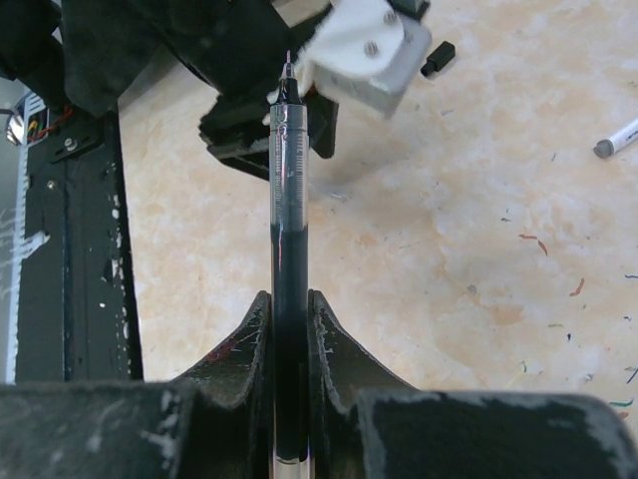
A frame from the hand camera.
Please report the distance between the lens and pixel column 94, row 98.
Options: 45.7 cm | 84.6 cm
Answer: 45.7 cm
If you stretched a string from pixel column 73, row 87 straight to pixel column 376, row 354, how long would it be?
Options: 24.3 cm | 68.2 cm | 40.7 cm | 14.5 cm
Answer: 40.7 cm
When you look at this picture and think about how far things are from the camera, which would you say is nearer, pixel column 71, row 307 or pixel column 537, row 190?
Options: pixel column 71, row 307 | pixel column 537, row 190
Answer: pixel column 537, row 190
checking depth order, pixel column 523, row 353 or pixel column 73, row 87 nearer the camera?
Options: pixel column 73, row 87 | pixel column 523, row 353
Answer: pixel column 523, row 353
From the camera's point of view, is pixel column 376, row 354 or pixel column 527, row 67 farther away?
Options: pixel column 376, row 354 | pixel column 527, row 67
Answer: pixel column 527, row 67
How far off is pixel column 527, row 67 from pixel column 94, row 98?
Options: 20.3 cm | 90.0 cm | 42.7 cm
Answer: 42.7 cm
If you stretched a string from pixel column 71, row 307 straight to pixel column 537, row 190, how long would it be?
Options: 70.5 cm | 40.7 cm
Answer: 40.7 cm
